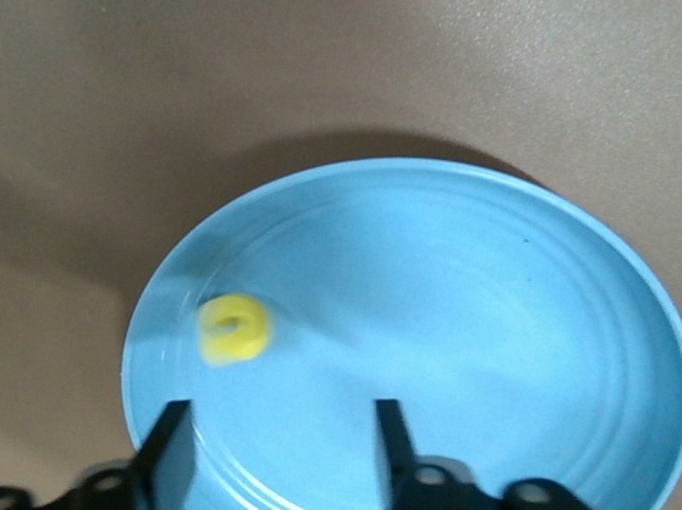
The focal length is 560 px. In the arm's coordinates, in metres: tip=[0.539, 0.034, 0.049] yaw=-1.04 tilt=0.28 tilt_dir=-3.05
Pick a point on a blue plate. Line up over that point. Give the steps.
Blue plate: at (505, 349)
Spot straight below the gripper: (305, 337)
Error right in the picture ≈ 0.073 m
Error up in the picture ≈ -0.001 m
Picture right, in the arm's axes = (cos(yaw), sin(yaw)) = (cos(-1.04), sin(-1.04)) = (0.506, -0.862)
Picture up, in the arm's axes = (-sin(yaw), cos(yaw)) = (0.862, 0.506)
Move = error right · picture right + error up · picture up = 0.073 · (0.506, -0.862) + (-0.001) · (0.862, 0.506) = (0.036, -0.063) m
Target = tip + move = (0.539, 0.034) + (0.036, -0.063) = (0.575, -0.029) m
Distance to move = √(0.036² + (-0.063)²) = 0.073 m
Lined up before the move (within 0.02 m)? 0.073 ≥ 0.02, so no
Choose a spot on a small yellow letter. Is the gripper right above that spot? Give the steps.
Small yellow letter: at (235, 330)
Spot straight below the gripper: (305, 337)
Error right in the picture ≈ -0.025 m
Error up in the picture ≈ 0.004 m
Picture right, in the arm's axes = (cos(yaw), sin(yaw)) = (cos(-1.04), sin(-1.04)) = (0.506, -0.862)
Picture up, in the arm's axes = (-sin(yaw), cos(yaw)) = (0.862, 0.506)
Move = error right · picture right + error up · picture up = -0.025 · (0.506, -0.862) + 0.004 · (0.862, 0.506) = (-0.009, 0.024) m
Target = tip + move = (0.539, 0.034) + (-0.009, 0.024) = (0.530, 0.058) m
Distance to move = √((-0.009)² + 0.024²) = 0.026 m
Lined up (within 0.02 m)? 0.026 ≥ 0.02, so no
